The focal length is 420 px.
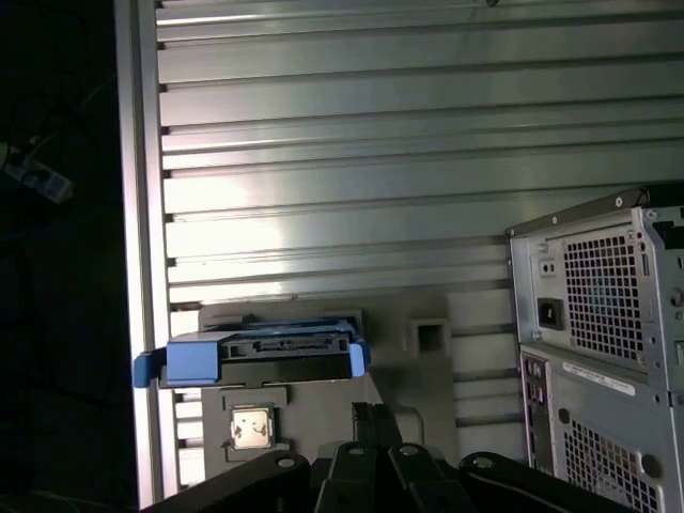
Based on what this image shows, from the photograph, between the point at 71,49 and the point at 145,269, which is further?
the point at 71,49

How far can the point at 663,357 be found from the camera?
20.4 cm

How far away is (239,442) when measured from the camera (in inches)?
13.70

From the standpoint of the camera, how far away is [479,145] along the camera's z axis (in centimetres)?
38.4

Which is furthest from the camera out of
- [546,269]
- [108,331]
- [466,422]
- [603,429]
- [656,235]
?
[108,331]

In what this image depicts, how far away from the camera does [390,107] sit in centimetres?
38.4

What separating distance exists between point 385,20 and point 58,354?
1233 millimetres

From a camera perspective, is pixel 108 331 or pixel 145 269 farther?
pixel 108 331

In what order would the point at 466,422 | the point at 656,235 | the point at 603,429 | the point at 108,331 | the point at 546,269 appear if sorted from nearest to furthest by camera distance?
the point at 656,235 → the point at 603,429 → the point at 546,269 → the point at 466,422 → the point at 108,331

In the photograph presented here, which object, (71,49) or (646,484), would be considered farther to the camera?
(71,49)

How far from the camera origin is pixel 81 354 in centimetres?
116.6

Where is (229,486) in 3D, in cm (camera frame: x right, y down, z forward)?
(-2.6, 5.1, 9.5)

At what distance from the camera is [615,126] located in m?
0.39

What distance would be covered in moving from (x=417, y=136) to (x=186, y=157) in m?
0.21

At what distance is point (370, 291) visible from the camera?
37.6cm

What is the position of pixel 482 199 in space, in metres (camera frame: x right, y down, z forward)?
(0.127, -0.057, 0.381)

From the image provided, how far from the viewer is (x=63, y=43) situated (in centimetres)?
121.3

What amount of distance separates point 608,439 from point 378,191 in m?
0.25

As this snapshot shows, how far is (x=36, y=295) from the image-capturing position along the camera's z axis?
1.17 meters

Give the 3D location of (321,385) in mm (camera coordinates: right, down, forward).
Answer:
(-18, 106, 364)

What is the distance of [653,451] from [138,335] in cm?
37.5

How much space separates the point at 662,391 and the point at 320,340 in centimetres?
17.1

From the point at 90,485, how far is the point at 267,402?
1.14 metres
